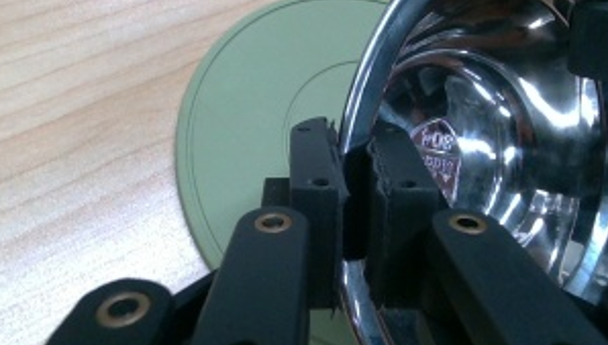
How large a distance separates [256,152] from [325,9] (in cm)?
7.8

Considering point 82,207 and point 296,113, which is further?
point 296,113

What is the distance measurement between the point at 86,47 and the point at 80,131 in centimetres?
3.4

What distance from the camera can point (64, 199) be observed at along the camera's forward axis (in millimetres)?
144

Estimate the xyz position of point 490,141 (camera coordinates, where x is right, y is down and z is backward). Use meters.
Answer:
(0.072, -0.012, -0.169)

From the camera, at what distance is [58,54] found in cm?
16.1

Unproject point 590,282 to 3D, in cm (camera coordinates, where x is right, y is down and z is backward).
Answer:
(11.0, 4.2, -16.7)

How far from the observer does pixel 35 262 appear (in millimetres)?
136

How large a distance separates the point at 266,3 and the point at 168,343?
0.541 feet

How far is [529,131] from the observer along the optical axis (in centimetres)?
16.8

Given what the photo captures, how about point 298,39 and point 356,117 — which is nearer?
point 356,117

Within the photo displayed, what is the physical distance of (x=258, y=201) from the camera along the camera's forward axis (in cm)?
15.6

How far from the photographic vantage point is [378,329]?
0.319 ft

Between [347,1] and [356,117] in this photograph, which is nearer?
[356,117]

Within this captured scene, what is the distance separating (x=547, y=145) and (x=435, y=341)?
12.7 centimetres

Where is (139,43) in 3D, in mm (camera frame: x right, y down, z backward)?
(-63, -49, -170)

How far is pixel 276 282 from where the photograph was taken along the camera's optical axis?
0.201 ft

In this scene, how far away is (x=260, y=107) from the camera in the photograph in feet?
0.555

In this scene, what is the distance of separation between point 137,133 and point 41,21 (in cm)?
5.7

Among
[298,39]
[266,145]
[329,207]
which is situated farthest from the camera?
[298,39]

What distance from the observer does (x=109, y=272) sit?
0.457 ft

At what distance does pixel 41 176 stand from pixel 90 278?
3.7cm

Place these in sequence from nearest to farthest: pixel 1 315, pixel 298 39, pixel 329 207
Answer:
pixel 329 207 < pixel 1 315 < pixel 298 39
